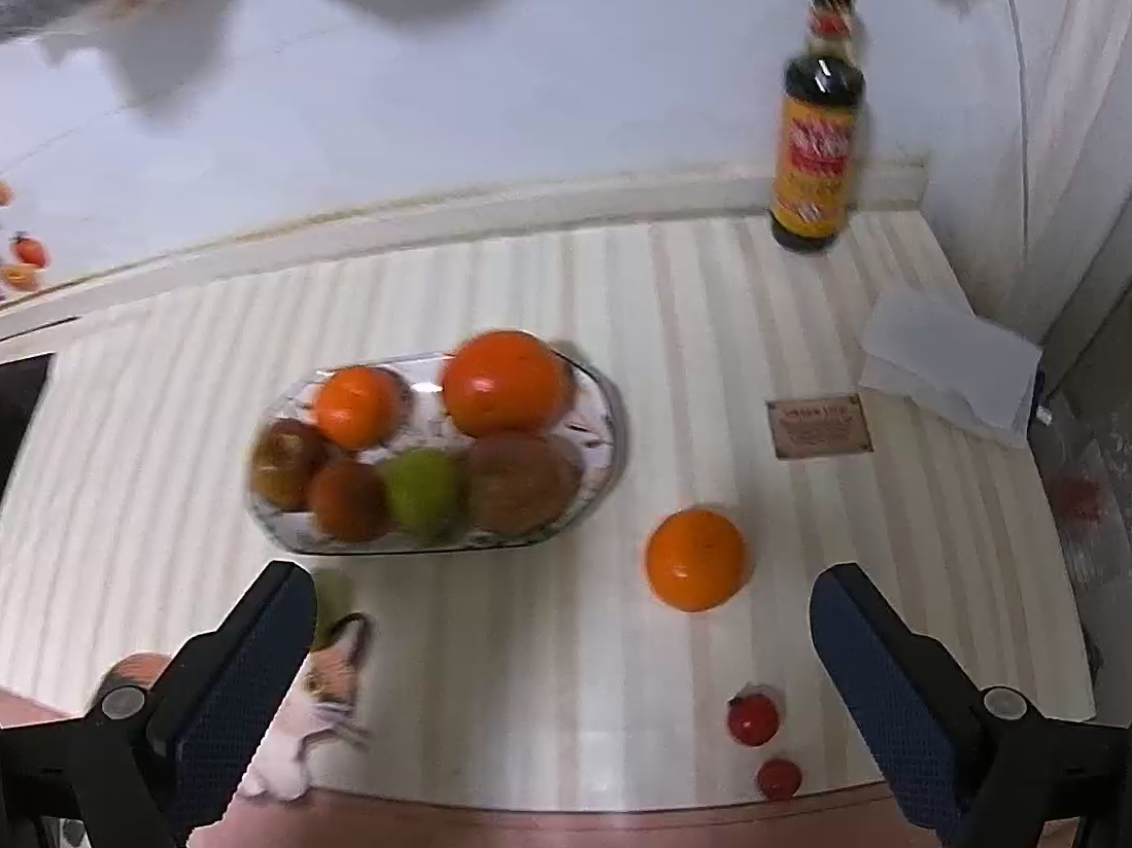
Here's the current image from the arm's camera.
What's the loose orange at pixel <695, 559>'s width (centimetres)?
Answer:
I'd put it at 6.4 centimetres.
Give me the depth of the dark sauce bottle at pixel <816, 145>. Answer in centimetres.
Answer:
I'd estimate 42.9 centimetres.
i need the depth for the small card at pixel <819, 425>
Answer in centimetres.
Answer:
Roughly 43.5 centimetres from the viewpoint.
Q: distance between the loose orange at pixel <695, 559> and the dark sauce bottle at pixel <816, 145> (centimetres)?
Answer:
That's roughly 31.4 centimetres.
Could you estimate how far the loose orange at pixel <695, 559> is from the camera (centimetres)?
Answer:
About 35.0 centimetres.
